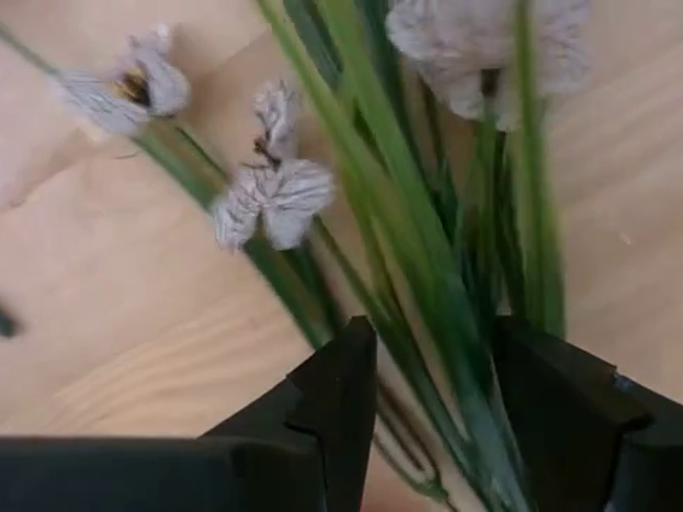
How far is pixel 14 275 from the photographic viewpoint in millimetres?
128

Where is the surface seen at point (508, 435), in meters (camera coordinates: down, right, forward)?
(0.043, 0.040, 0.106)

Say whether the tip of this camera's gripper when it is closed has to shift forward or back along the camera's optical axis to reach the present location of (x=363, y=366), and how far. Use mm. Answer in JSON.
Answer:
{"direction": "back", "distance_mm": 22}

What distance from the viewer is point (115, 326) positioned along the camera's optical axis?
0.126 meters

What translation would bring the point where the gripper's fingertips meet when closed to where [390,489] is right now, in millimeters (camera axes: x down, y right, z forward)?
(42, -8, 14)

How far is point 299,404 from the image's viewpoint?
0.217 feet

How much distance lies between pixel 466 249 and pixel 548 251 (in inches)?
0.70

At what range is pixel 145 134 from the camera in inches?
4.26

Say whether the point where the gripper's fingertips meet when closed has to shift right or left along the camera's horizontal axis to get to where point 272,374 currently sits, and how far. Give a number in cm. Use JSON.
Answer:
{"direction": "left", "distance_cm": 3.9}

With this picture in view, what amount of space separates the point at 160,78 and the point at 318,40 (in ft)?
0.113

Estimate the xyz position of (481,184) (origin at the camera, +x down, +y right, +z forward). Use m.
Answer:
(-0.015, 0.030, 0.096)

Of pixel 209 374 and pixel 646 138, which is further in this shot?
pixel 209 374

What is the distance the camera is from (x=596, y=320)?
0.100 meters

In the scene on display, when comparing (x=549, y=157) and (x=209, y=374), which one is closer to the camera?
(x=549, y=157)

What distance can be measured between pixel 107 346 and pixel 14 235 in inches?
1.42

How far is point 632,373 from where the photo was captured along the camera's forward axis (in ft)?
0.333

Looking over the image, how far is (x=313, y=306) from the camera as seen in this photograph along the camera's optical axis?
0.363 feet

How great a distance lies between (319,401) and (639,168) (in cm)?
8.0

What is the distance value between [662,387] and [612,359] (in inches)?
0.56

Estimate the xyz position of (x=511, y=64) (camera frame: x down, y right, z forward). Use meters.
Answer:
(-0.038, 0.033, 0.087)

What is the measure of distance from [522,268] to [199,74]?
8.3 centimetres

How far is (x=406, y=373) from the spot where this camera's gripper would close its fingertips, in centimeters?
1.0

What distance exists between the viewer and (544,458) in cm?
7.4

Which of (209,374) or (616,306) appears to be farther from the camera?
(209,374)

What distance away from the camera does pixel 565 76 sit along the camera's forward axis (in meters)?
0.086
